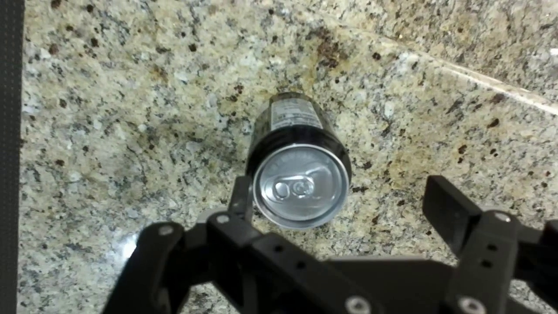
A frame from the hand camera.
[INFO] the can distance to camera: 0.186 m
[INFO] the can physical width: 0.063 m
